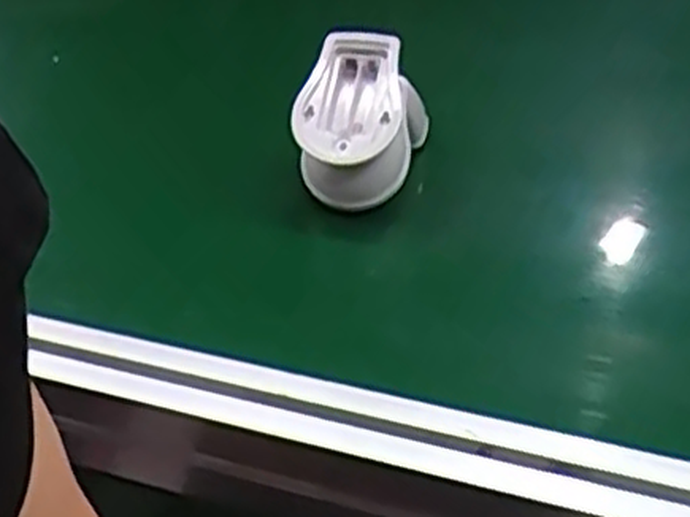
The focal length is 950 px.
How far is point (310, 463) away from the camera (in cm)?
42.2

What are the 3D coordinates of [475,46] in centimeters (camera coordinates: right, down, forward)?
(13.1, -21.3, 96.1)

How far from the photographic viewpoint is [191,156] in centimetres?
105.8

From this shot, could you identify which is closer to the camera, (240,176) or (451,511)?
(451,511)

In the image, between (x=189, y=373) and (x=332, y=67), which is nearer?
(x=189, y=373)

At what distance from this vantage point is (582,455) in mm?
404

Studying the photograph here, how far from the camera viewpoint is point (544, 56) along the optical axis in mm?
864

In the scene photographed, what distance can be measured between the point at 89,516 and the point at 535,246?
0.746 m

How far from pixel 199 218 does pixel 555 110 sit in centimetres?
42.2

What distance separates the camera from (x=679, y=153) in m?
0.720

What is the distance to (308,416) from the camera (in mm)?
423

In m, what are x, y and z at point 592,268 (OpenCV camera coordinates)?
(0.263, 0.011, 1.021)

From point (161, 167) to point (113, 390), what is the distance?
0.665 m

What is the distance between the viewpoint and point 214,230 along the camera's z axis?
1011 mm

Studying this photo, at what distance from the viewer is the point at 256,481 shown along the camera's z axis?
44.9cm

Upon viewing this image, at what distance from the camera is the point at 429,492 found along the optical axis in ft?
1.307

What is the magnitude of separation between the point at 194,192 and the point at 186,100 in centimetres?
11.5

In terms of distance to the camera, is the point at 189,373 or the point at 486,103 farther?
the point at 486,103

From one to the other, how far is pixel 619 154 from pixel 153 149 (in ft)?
1.730

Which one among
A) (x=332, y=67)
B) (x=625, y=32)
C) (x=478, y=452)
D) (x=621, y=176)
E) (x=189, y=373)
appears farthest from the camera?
(x=621, y=176)

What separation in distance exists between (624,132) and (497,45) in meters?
0.196

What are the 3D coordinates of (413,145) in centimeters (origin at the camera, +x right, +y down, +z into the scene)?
(4.2, -7.0, 59.0)

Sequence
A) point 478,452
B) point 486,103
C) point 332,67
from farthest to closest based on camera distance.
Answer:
point 486,103
point 332,67
point 478,452
